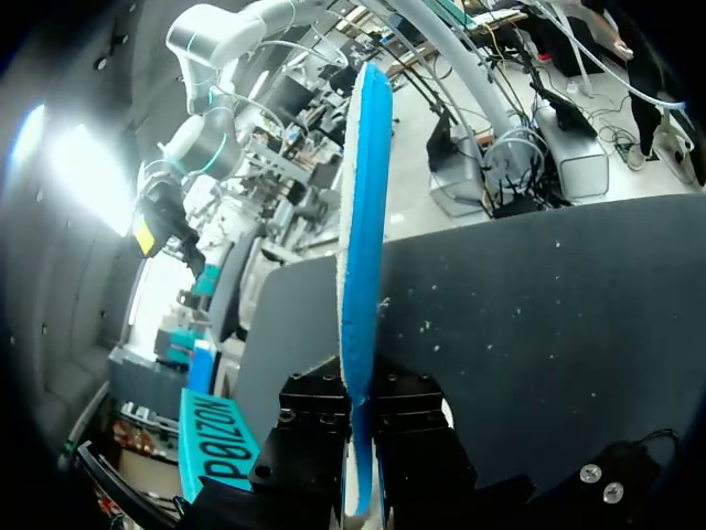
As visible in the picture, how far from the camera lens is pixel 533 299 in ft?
0.466

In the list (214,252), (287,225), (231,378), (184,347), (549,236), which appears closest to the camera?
(549,236)

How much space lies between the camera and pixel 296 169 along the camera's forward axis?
1916 mm

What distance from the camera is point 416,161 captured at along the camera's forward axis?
160.5 centimetres

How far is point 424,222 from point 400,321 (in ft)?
3.814

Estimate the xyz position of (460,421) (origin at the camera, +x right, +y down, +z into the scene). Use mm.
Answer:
(76, 115, 144)

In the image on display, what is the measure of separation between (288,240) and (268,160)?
1297 mm

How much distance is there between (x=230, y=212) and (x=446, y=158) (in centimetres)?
392.9

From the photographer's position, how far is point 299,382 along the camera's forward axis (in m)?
0.083

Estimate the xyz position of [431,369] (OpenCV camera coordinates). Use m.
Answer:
(0.059, 0.083, 0.185)

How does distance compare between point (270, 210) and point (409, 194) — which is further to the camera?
point (270, 210)

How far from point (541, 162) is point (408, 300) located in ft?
2.906

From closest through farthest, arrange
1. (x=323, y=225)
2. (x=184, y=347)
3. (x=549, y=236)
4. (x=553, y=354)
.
(x=553, y=354) < (x=549, y=236) < (x=184, y=347) < (x=323, y=225)

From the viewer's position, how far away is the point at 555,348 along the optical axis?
0.378 ft

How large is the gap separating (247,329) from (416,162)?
1.611 meters

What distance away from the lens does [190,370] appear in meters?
1.024

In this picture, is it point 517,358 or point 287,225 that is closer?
point 517,358

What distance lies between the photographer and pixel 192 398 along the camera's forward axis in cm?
40.0

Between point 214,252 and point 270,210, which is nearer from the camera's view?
point 270,210

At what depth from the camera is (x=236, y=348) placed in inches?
45.74

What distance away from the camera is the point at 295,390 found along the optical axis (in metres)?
0.078

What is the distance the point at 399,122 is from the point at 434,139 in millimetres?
1771

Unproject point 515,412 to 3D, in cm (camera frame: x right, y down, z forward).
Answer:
(10.8, 9.8, 11.7)
